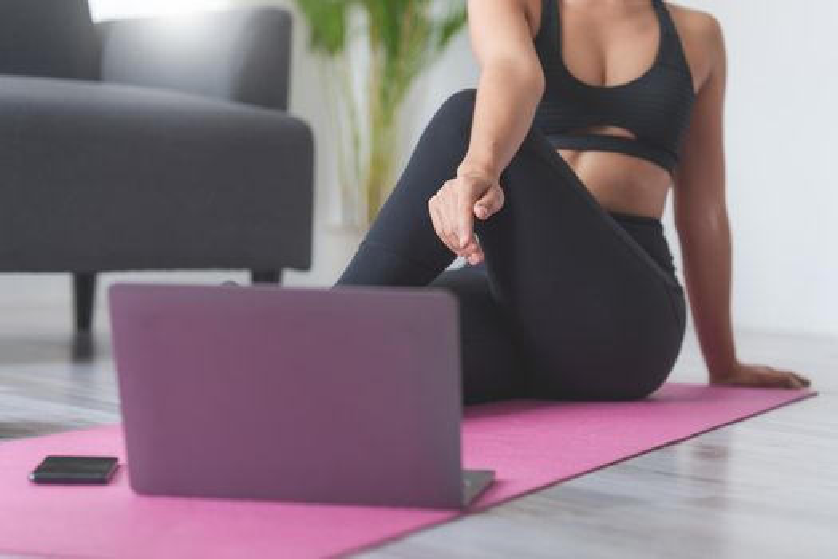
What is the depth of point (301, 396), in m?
1.931
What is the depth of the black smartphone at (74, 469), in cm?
210.7
